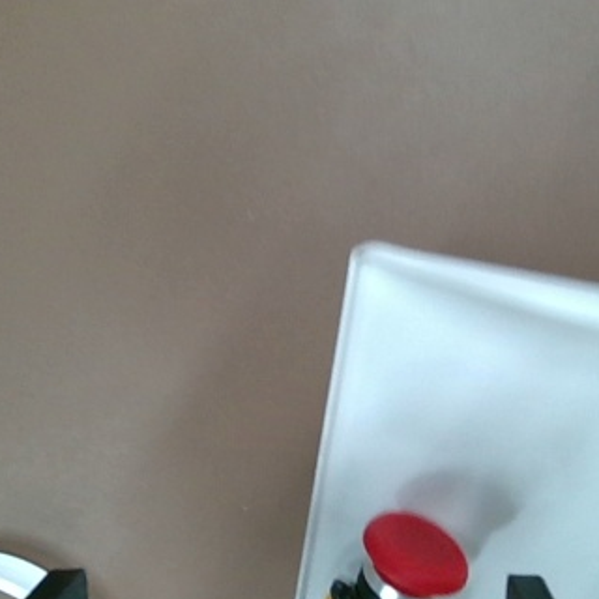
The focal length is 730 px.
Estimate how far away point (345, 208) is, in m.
0.39
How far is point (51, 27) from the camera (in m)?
0.39
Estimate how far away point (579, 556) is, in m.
0.26
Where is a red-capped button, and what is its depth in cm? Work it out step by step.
Position in the image: (418, 560)
Opposite edges: (377, 518), (452, 593)
Span in pixels = √((452 − 377)² + (593 − 518)²) = 106 px
Real span ≈ 3.5 cm
Distance from the camera = focal length × real span / span in pixels = 730 × 3.5 / 106 = 24.1 cm
